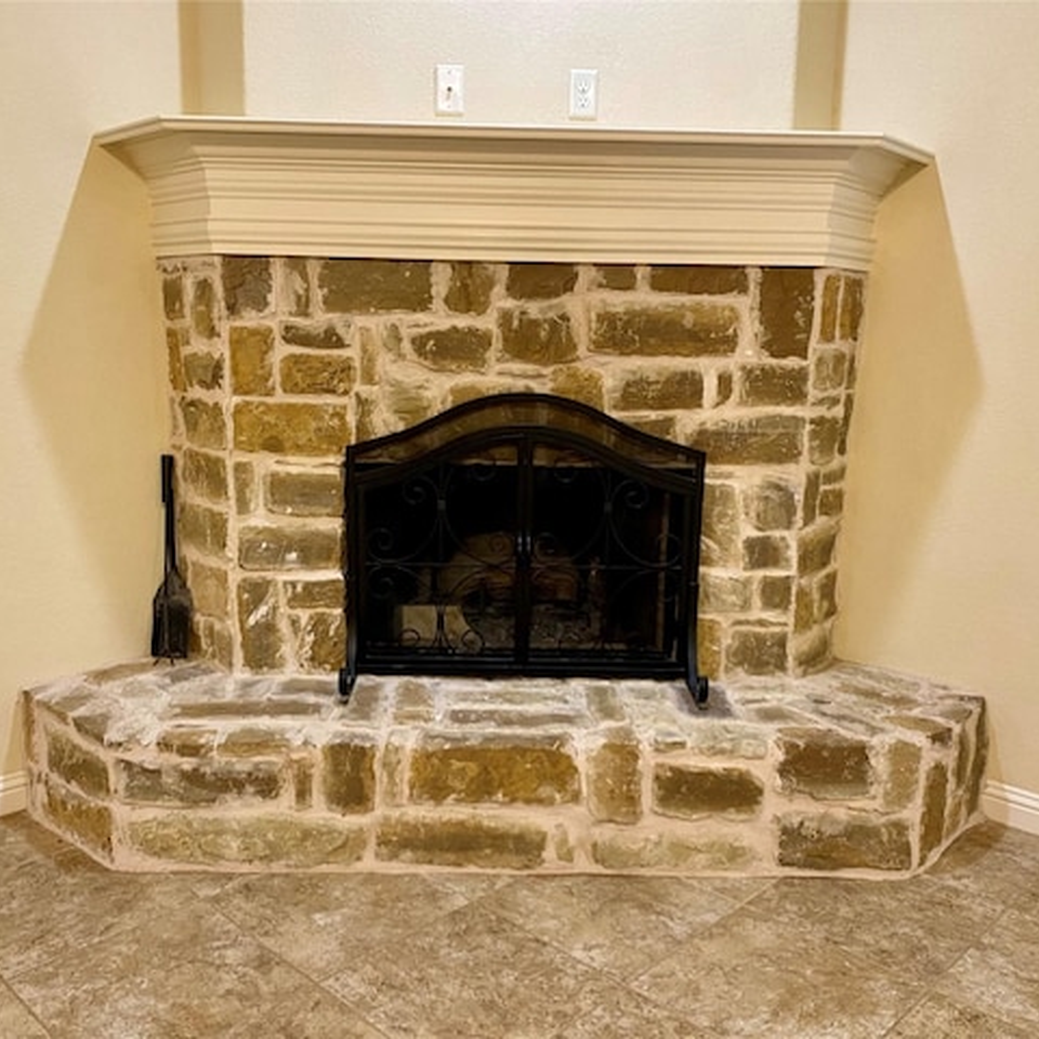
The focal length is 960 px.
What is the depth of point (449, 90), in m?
2.412
